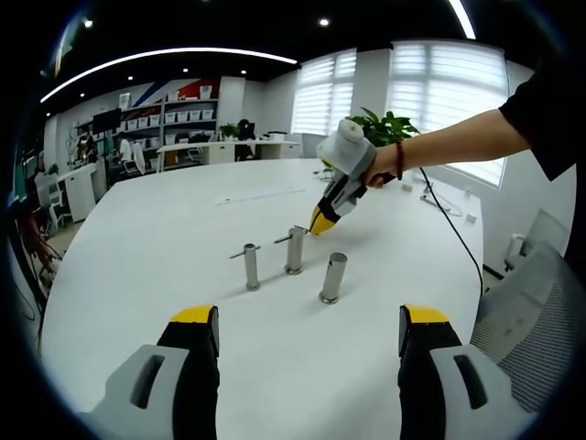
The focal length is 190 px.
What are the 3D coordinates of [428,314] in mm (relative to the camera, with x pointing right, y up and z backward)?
(68, -50, -82)

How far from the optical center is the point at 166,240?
29.4 centimetres

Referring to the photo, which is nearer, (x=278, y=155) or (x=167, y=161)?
(x=278, y=155)

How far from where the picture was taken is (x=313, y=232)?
354 millimetres

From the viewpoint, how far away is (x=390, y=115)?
2.460 ft

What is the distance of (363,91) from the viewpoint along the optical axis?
250.3 centimetres

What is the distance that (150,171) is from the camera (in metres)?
3.631

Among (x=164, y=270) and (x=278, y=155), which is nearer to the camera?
(x=164, y=270)

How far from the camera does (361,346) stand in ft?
0.559

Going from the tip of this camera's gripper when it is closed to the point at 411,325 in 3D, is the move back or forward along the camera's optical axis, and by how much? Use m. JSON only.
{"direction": "back", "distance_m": 0.040}

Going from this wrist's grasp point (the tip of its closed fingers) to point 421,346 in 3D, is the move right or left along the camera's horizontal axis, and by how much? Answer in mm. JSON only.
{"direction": "right", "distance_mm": 46}

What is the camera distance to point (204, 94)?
150.97 inches

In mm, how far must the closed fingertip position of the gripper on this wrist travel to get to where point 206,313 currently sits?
64

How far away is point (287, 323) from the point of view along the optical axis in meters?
0.194

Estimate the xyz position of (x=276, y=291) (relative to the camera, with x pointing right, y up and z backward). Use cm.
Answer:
(-3.5, -8.8, -23.6)

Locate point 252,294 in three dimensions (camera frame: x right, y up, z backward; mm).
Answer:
(-65, -90, -225)

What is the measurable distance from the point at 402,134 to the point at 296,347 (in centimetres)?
91.3

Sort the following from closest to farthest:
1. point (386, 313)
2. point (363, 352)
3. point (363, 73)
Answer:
point (363, 352) < point (386, 313) < point (363, 73)

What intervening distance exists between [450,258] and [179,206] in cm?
67.4

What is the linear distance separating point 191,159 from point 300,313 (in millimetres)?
4576

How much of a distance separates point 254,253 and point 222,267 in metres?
0.088

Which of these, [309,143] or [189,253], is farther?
[309,143]

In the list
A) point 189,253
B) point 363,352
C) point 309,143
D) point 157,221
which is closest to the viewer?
point 363,352

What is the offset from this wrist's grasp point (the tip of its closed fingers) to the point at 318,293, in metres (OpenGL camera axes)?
(0.014, -0.033, -0.125)

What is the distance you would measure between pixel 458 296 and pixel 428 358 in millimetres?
288

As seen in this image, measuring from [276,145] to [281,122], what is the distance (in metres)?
1.859

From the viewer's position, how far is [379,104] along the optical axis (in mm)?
2348
